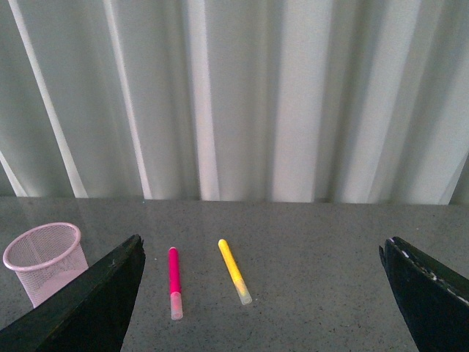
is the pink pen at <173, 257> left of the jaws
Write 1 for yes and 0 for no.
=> 1
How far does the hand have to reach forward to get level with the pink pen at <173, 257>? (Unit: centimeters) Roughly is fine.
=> about 28 centimeters
